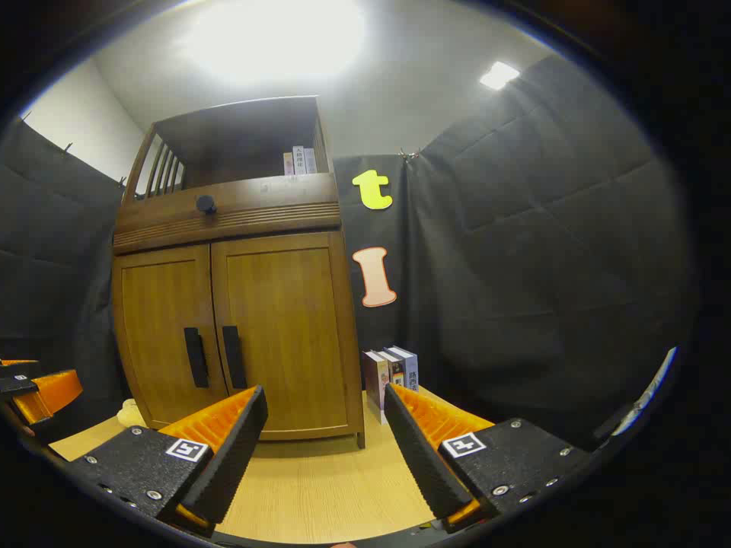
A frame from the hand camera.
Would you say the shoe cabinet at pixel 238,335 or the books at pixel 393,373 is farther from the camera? the books
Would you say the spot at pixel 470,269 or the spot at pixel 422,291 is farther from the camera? the spot at pixel 422,291
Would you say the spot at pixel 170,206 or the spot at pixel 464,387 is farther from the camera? the spot at pixel 464,387
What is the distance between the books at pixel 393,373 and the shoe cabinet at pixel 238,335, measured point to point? approximately 424 millimetres
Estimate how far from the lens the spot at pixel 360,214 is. approximately 1255 millimetres
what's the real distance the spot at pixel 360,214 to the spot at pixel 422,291 approximately 549 millimetres
